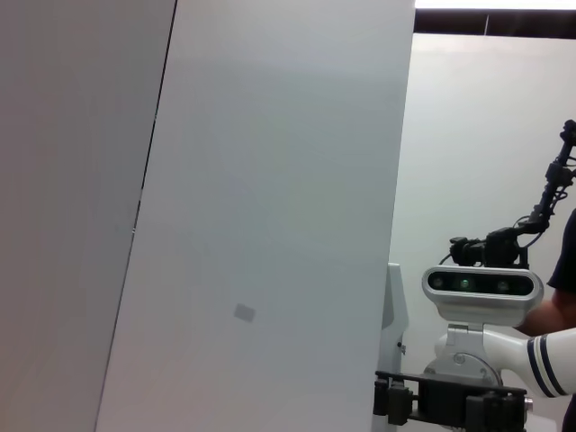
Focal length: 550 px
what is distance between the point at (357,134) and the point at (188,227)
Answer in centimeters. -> Best guess: 31.3 centimeters.
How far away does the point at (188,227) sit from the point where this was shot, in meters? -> Somewhere near 0.898 meters.
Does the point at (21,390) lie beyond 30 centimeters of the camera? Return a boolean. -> true
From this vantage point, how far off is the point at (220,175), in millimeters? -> The depth is 907 millimeters.
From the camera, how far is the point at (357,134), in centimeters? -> It's 88.0 centimeters away.
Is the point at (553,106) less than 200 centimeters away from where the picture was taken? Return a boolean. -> false
